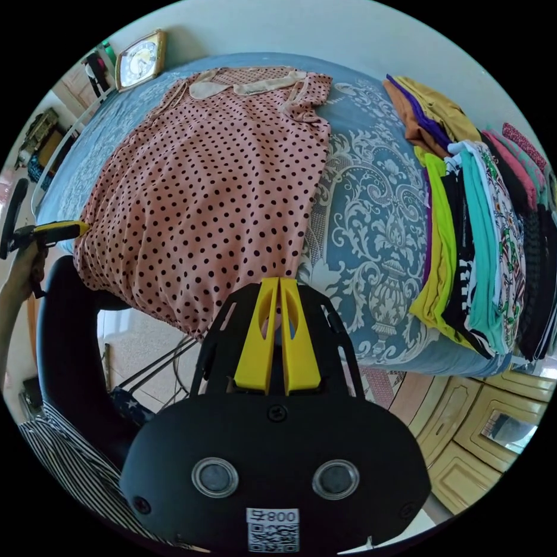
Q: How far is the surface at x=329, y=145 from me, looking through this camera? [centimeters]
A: ~31 cm
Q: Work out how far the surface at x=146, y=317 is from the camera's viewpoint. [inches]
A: ~39 in
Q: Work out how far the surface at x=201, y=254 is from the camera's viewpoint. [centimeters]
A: ~25 cm
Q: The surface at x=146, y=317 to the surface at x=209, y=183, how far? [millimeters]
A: ~1211 mm
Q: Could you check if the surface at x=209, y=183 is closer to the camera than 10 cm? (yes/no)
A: no
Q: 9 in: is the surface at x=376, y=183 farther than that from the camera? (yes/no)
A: yes
